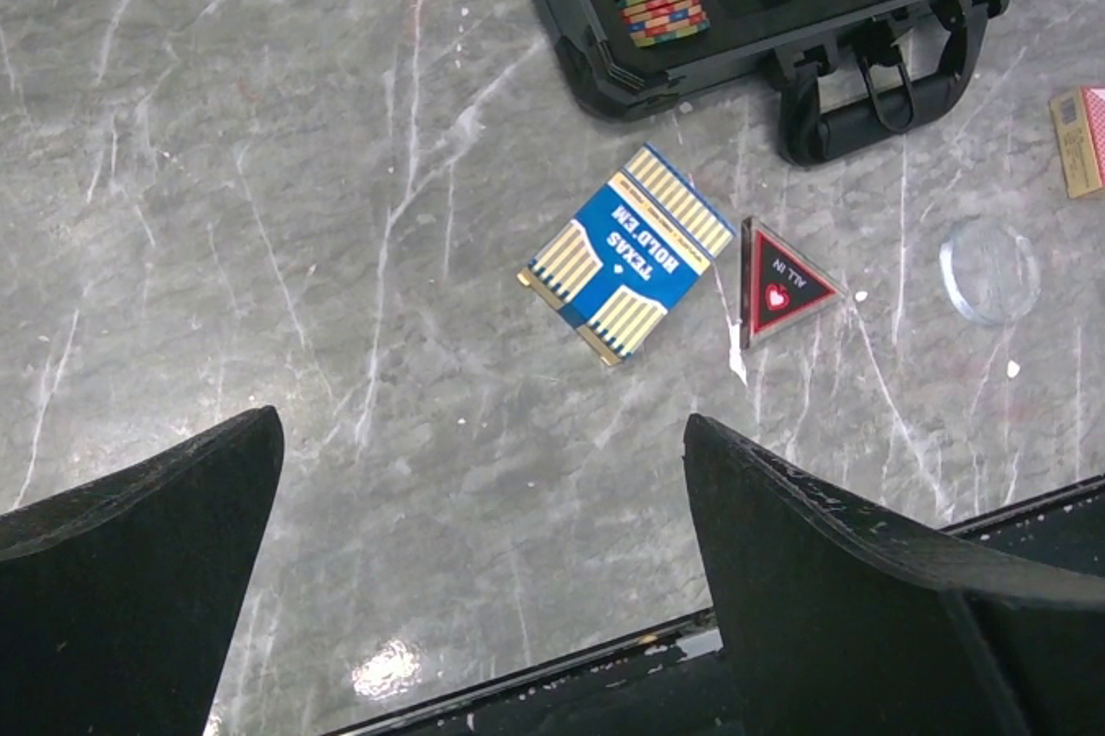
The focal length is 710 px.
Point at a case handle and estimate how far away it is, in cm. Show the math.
Position in the image: (820, 136)
Edges: (870, 27), (908, 130)
Size in the image = √((908 − 870)² + (130 − 27)²) = 110 px
Actual size ≈ 6.2 cm
Distance from the camera = focal length × actual size / size in the image = 710 × 6.2 / 110 = 40.0 cm
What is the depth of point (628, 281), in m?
0.34
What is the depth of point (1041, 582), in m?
0.07
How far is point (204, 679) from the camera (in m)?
0.11
